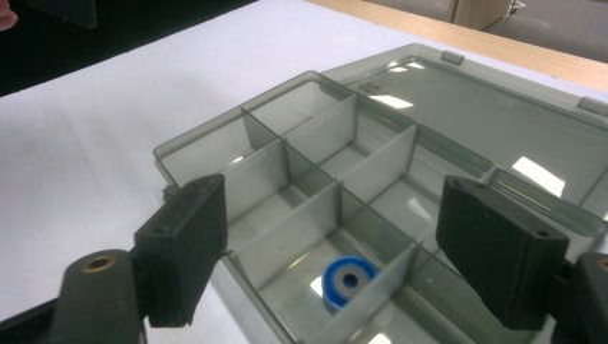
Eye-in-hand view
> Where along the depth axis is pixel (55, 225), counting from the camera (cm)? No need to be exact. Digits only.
21
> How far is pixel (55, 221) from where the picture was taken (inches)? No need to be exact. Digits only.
8
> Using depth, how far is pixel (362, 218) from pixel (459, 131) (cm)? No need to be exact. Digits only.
13
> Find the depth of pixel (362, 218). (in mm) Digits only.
159
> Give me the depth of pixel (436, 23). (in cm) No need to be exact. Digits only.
41
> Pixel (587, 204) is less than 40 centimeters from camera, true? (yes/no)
Yes
